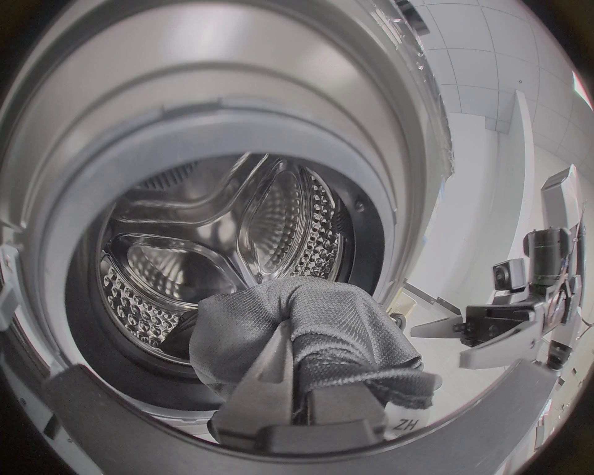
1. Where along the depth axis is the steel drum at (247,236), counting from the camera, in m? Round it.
about 0.38 meters
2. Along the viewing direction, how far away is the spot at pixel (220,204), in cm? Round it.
about 31 centimeters
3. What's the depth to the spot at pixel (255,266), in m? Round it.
about 0.43 meters
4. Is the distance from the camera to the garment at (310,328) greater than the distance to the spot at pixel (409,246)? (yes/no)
no
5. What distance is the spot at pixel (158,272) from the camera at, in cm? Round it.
about 30 centimeters
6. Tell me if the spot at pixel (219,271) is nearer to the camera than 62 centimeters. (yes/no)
yes
